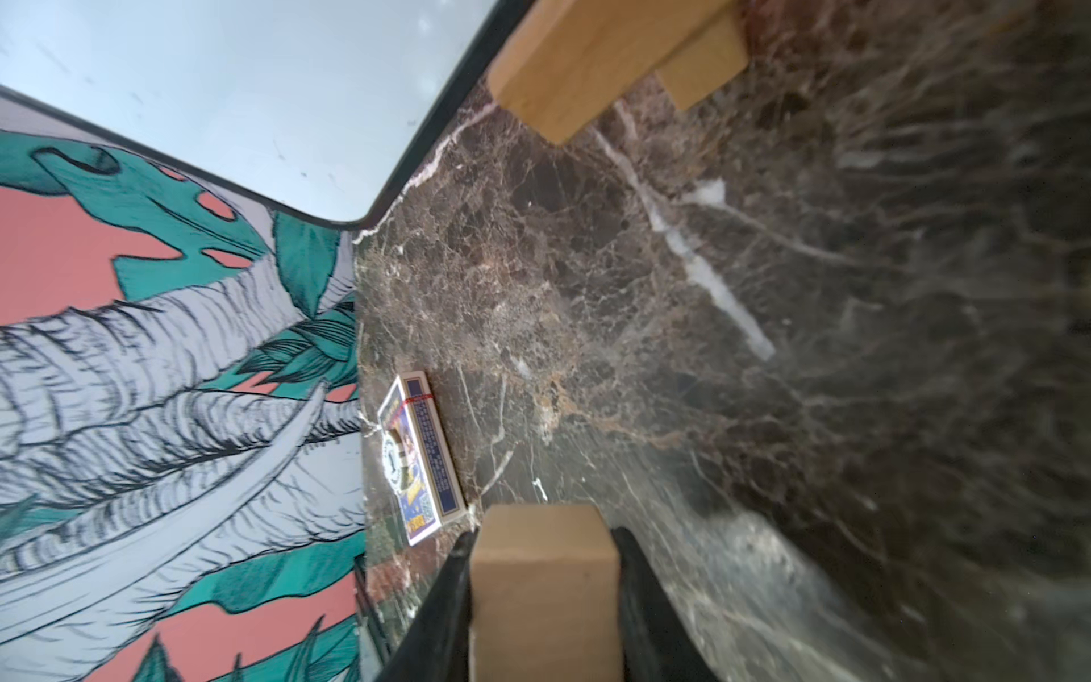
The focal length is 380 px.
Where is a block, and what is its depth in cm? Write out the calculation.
Location: (543, 562)
Edge pixels: (471, 593), (617, 593)
Span in pixels = 617 − 471 = 146 px
Physical span ≈ 2.8 cm
Depth = focal length × physical span / span in pixels = 380 × 2.8 / 146 = 7.3 cm
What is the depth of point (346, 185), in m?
0.134
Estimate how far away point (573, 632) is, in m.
0.072
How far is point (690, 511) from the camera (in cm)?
11.1
